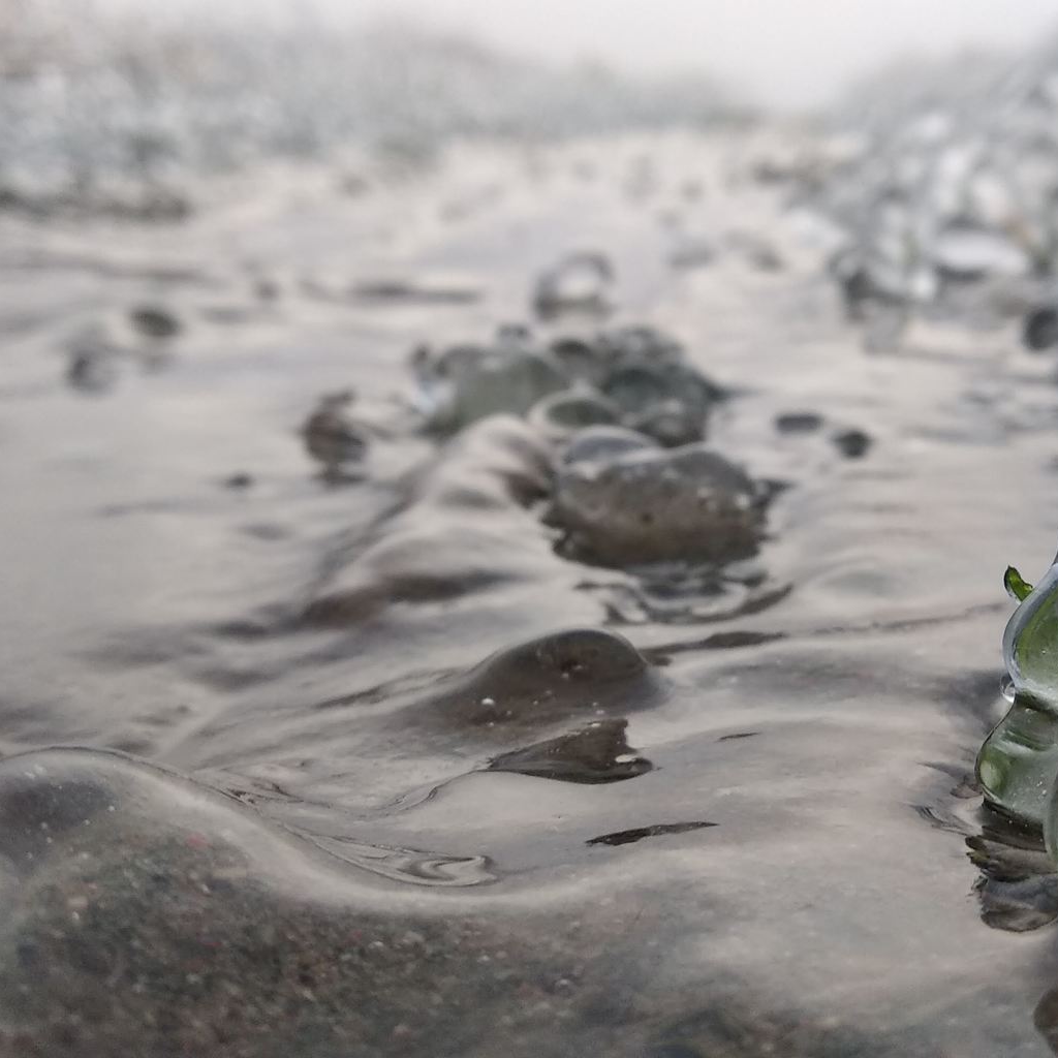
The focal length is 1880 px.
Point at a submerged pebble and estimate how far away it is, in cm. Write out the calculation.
Position in the image: (656, 506)
Edge pixels: (555, 502), (766, 510)
Size in the image = √((766 - 555)² + (510 - 502)²) = 211 px
True size ≈ 2.9 cm
Distance = focal length × true size / size in the image = 1880 × 2.9 / 211 = 25.8 cm
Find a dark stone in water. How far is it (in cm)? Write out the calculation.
Position in the image: (552, 682)
Edge pixels: (430, 703), (650, 667)
Size in the image = √((650 - 430)² + (703 - 667)²) = 223 px
True size ≈ 2.3 cm
Distance = focal length × true size / size in the image = 1880 × 2.3 / 223 = 19.4 cm
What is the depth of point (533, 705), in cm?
19.1
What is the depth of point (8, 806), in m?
0.134
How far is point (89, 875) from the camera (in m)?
0.133
